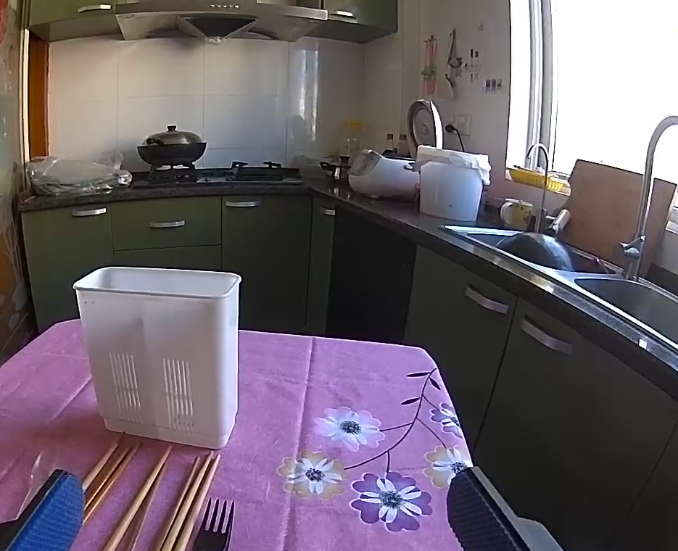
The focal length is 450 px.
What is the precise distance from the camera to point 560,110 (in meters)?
1.461

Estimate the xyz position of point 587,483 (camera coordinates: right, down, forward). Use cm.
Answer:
(43.3, 31.5, 60.5)

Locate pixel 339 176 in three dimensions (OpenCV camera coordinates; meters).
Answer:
(0.010, -0.492, 2.193)

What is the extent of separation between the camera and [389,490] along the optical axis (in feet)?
1.179

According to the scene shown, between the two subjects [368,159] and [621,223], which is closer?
[621,223]

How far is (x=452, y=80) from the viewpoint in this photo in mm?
1823

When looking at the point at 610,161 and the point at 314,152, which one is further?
the point at 314,152

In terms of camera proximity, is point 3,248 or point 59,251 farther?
point 59,251

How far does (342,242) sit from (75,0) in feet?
5.289

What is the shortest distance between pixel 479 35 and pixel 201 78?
1391 mm

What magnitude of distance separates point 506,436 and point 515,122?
3.961ft

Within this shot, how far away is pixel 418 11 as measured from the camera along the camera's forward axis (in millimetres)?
1937

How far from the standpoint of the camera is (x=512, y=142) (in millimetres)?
1569

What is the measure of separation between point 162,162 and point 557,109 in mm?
1668

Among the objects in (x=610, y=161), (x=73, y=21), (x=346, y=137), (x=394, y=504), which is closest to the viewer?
(x=394, y=504)

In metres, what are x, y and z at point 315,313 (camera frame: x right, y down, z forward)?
(-0.108, 0.172, 2.018)

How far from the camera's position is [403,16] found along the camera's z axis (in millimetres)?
2001

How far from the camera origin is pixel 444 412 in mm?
485

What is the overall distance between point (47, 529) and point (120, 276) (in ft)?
1.163

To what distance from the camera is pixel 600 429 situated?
1.957 feet

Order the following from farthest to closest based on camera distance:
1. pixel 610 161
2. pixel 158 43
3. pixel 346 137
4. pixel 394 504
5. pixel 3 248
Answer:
pixel 346 137, pixel 158 43, pixel 3 248, pixel 610 161, pixel 394 504

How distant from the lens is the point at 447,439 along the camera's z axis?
0.438 metres

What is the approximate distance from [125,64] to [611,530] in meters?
2.565
